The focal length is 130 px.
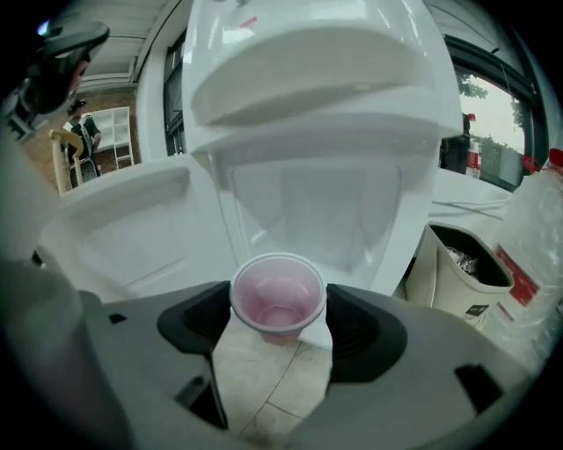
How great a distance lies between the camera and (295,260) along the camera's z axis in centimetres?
9.3

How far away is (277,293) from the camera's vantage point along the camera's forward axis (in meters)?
0.096

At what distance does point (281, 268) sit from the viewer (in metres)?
0.096

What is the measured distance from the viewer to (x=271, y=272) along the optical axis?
0.096 meters

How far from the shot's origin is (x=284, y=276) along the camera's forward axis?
0.316 ft

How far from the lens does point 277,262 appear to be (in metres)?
0.095
